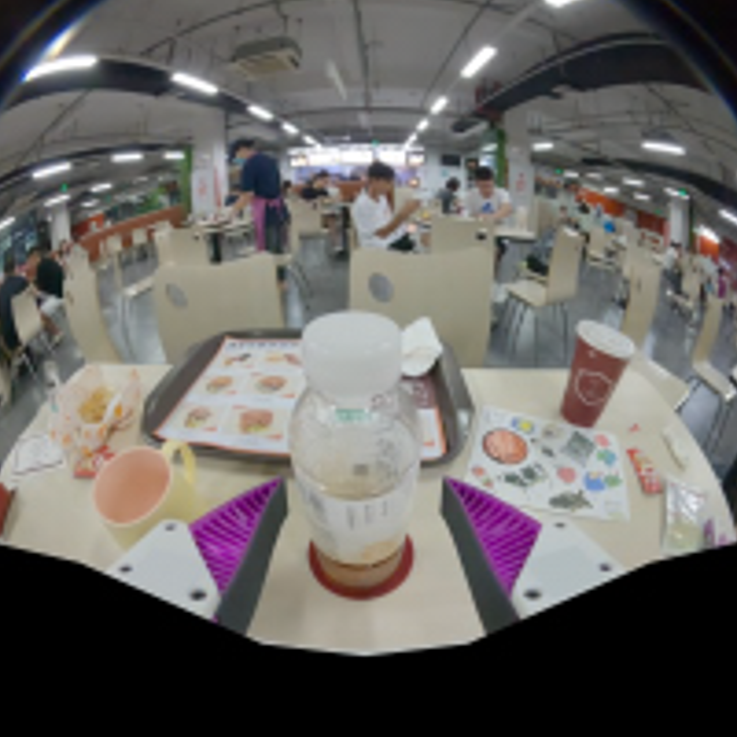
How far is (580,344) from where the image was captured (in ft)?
1.103

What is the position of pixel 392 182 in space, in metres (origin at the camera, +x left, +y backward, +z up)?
(-0.186, -2.162, 1.418)

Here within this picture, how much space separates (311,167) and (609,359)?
26.423 ft

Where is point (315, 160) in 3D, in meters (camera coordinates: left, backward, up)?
(1.266, -6.455, 4.971)

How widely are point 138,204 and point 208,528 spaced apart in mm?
8455

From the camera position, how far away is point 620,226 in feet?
13.615

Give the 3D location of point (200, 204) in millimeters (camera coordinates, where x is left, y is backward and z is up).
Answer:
(3644, -5637, 3560)

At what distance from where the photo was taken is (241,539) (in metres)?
0.095

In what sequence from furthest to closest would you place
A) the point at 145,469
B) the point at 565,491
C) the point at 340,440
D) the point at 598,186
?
the point at 598,186
the point at 565,491
the point at 145,469
the point at 340,440

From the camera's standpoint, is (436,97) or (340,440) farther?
(436,97)

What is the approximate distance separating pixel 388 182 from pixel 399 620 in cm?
252.9

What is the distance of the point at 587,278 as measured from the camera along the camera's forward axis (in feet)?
14.204

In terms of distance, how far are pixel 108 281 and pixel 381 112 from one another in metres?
6.727

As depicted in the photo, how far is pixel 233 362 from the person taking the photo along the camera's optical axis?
19.52 inches

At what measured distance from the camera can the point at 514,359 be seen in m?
2.179

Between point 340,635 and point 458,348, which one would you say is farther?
point 458,348

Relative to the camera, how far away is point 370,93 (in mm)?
4694

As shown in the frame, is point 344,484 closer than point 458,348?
Yes

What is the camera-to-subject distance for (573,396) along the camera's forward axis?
36.3 centimetres

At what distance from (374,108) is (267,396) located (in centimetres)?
769.4

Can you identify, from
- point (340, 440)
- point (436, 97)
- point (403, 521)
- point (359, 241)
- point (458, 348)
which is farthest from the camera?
point (436, 97)

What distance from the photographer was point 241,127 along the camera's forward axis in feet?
17.605

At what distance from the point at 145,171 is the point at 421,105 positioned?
21.519 ft
